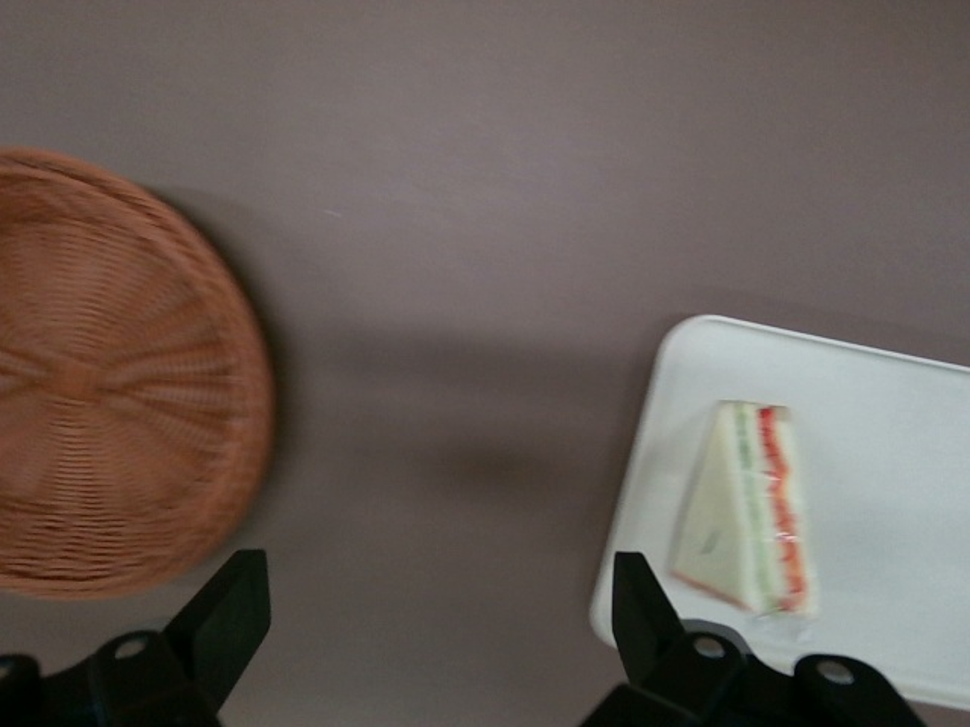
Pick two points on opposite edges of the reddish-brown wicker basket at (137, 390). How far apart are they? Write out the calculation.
Actual size ≈ 26.5 cm
Edge pixels: (136, 187), (136, 589)
Apparent size = 589 - 187 = 402 px
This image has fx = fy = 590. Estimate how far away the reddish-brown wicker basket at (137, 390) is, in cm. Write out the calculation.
Distance = focal length · actual size / apparent size = 590 · 26.5 / 402 = 38.9 cm
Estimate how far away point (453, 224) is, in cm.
40.3
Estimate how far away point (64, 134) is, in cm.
39.2
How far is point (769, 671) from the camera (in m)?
0.10
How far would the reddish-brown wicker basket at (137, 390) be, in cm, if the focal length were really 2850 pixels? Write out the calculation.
Distance = focal length · actual size / apparent size = 2850 · 26.5 / 402 = 187.9 cm
